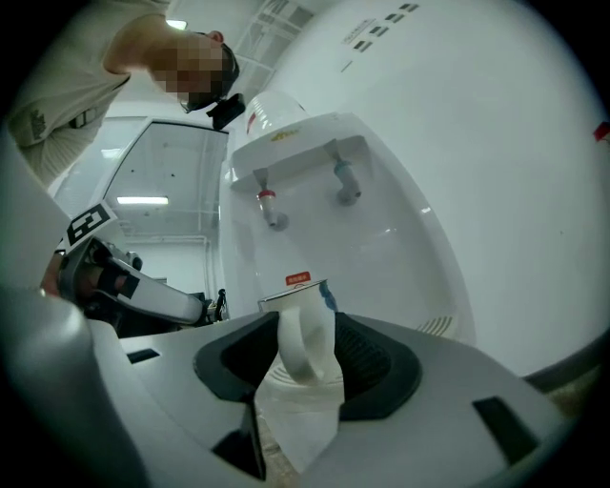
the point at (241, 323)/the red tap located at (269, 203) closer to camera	The point at (241, 323)
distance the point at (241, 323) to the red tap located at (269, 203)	0.140 meters
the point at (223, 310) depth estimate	2.948 meters
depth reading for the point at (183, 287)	3.238 meters
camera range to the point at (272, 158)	0.220 meters
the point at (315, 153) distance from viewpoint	0.215 meters
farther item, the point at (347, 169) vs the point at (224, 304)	The point at (224, 304)
